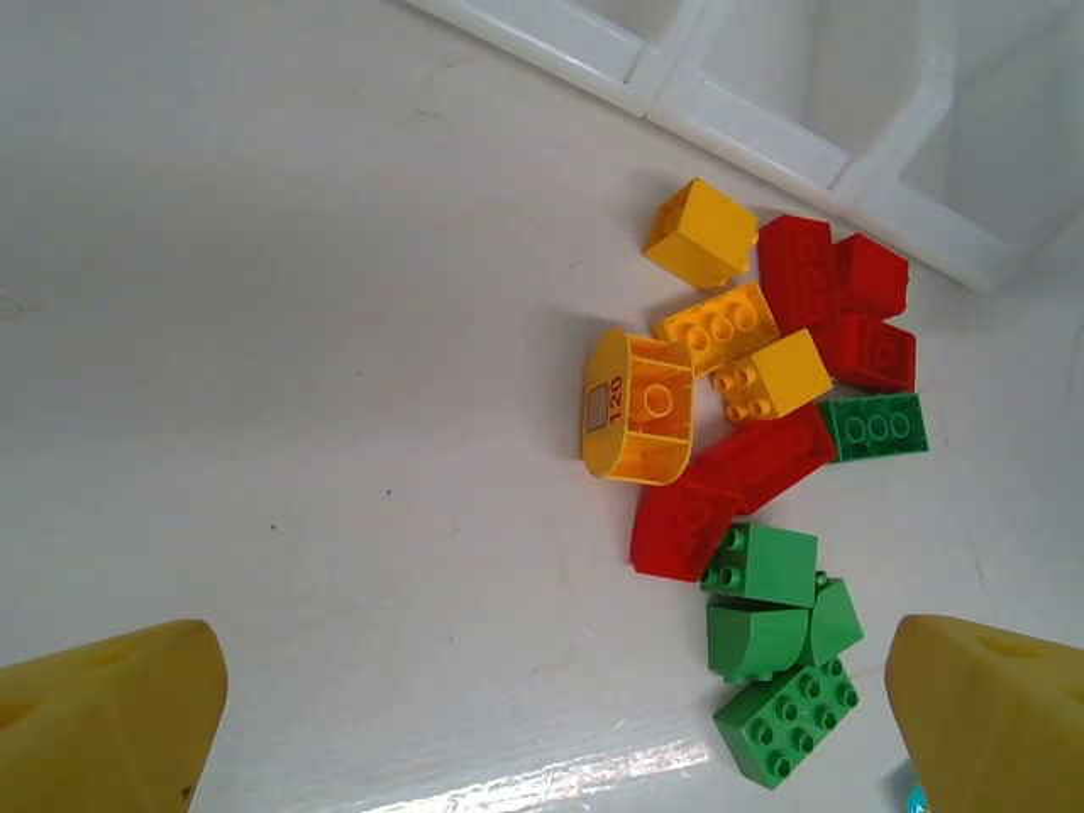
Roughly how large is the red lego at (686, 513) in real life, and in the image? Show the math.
Physical size: about 4.9 cm
Edges: (668, 577), (700, 468)
Apparent size = sqrt((700 - 668)^2 + (577 - 468)^2) = 114 px
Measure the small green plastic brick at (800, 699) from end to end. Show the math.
Physical size: about 6.5 cm
Edges: (736, 759), (840, 664)
Apparent size = sqrt((840 - 736)^2 + (759 - 664)^2) = 141 px
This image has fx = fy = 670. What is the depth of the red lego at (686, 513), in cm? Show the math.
Depth = focal length * physical size / apparent size = 670 * 4.9 / 114 = 28.8 cm
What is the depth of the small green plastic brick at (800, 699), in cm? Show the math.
Depth = focal length * physical size / apparent size = 670 * 6.5 / 141 = 30.9 cm
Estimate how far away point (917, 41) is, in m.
0.313
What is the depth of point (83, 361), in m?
0.229
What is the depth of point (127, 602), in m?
0.222
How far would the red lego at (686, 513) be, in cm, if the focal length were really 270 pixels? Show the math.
Depth = focal length * physical size / apparent size = 270 * 4.9 / 114 = 11.6 cm
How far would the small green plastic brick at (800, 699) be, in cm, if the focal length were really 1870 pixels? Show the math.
Depth = focal length * physical size / apparent size = 1870 * 6.5 / 141 = 86.2 cm
